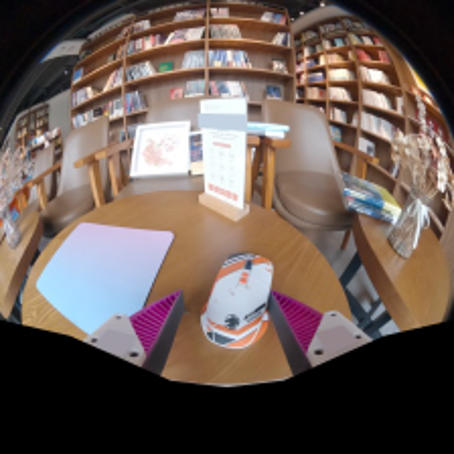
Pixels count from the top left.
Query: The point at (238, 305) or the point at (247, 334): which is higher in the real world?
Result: point at (238, 305)
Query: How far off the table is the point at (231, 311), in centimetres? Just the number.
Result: 5.6
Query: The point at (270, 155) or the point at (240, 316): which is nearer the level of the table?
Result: point at (270, 155)
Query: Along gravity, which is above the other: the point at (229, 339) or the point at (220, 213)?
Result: point at (229, 339)
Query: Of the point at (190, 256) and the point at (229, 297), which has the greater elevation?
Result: point at (229, 297)
